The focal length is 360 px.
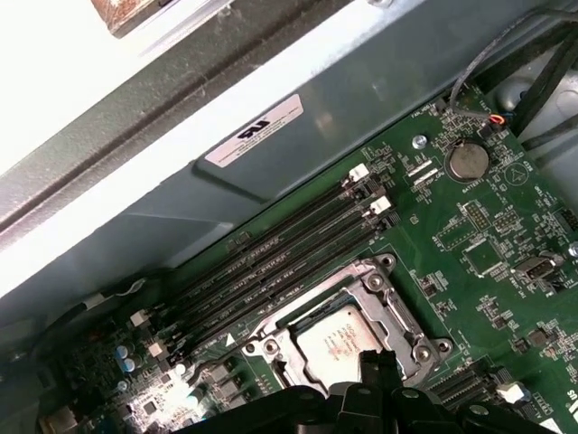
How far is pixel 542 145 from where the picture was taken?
0.202m

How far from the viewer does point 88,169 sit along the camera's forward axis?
63mm

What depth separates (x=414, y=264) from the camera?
0.195 m

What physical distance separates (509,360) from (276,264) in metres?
0.135

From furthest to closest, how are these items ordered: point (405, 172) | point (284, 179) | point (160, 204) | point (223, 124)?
point (405, 172), point (284, 179), point (160, 204), point (223, 124)

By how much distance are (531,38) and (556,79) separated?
2.9 centimetres

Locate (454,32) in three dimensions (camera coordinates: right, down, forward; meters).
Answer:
(0.058, -0.067, 0.124)

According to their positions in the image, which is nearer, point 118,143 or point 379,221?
point 118,143

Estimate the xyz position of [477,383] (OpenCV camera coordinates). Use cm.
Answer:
(10.0, 8.4, 18.6)

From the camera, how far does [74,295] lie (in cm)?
15.5

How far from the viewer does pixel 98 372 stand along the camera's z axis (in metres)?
0.220

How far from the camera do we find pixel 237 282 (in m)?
0.208

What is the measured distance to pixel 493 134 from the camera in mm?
190

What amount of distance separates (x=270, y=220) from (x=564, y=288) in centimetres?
15.6

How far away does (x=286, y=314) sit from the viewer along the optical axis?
0.666 ft

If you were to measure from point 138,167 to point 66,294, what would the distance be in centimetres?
11.4

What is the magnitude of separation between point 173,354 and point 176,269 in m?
0.048

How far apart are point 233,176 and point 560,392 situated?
0.202m

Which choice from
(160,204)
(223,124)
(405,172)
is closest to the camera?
(223,124)

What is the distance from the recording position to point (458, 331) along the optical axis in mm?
192

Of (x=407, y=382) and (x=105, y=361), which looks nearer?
(x=407, y=382)

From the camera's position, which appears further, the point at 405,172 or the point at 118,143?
the point at 405,172

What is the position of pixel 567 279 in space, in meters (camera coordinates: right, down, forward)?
(0.147, 0.029, 0.185)
